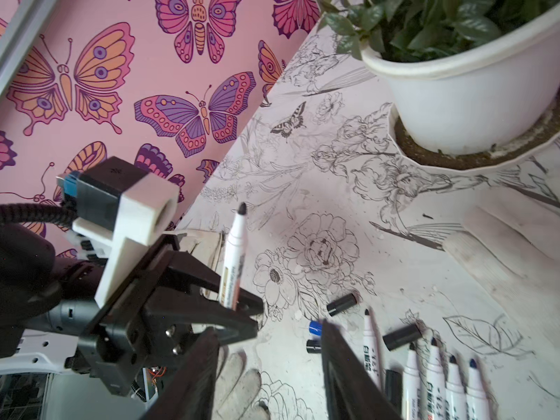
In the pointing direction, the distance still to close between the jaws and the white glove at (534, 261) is 10 cm.
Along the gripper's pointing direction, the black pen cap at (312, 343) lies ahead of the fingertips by 12 cm.
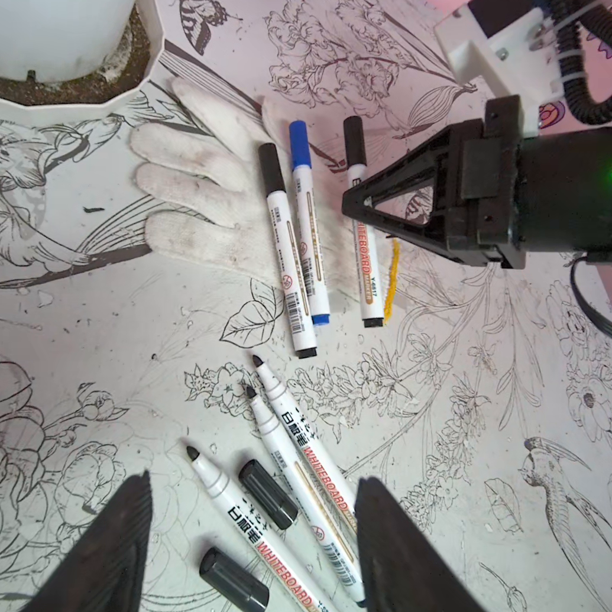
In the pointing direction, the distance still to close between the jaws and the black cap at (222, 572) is 4 cm.
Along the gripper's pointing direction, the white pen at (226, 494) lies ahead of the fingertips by 7 cm.
